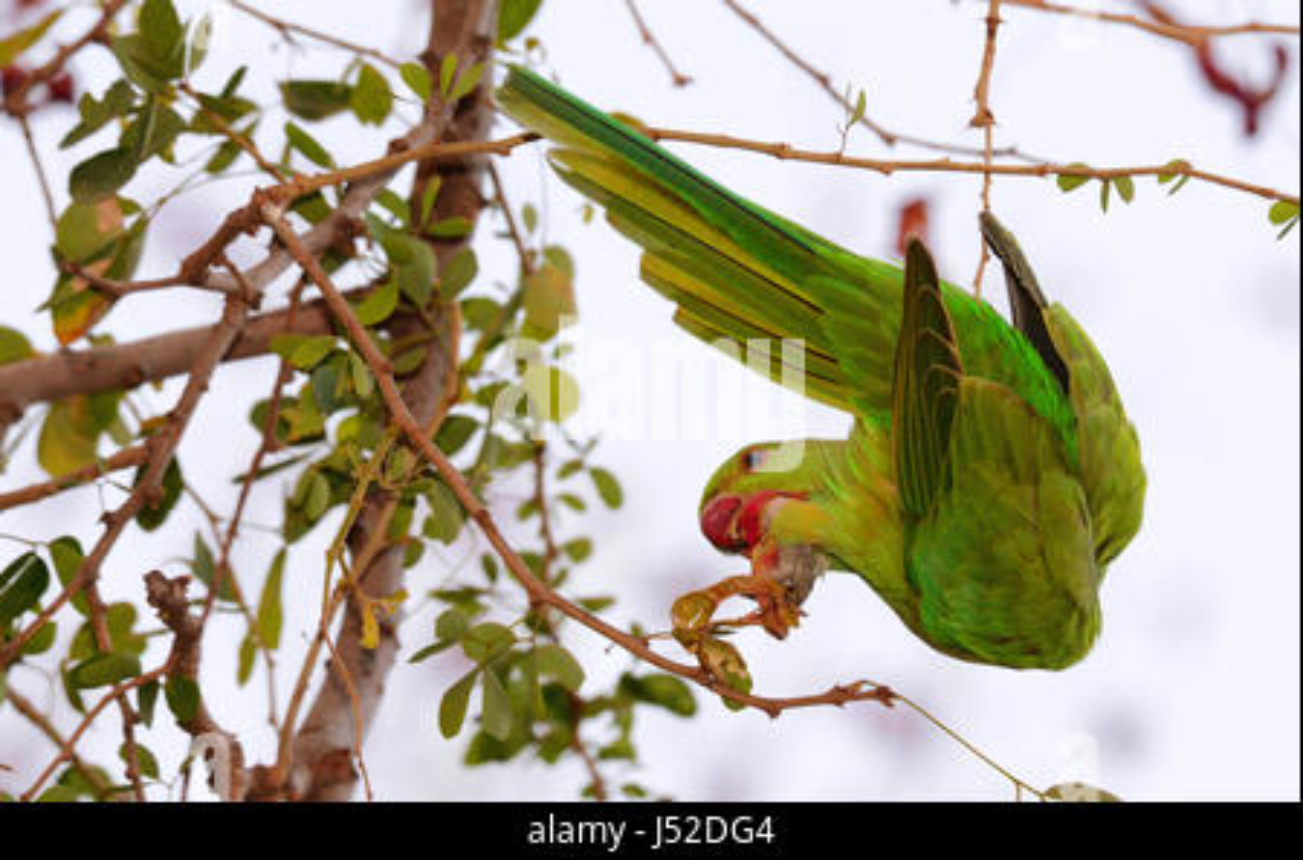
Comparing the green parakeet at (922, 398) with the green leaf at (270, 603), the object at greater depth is the green leaf.
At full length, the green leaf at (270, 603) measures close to 3.6 cm.
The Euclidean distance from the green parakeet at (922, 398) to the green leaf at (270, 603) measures 26.7 cm.
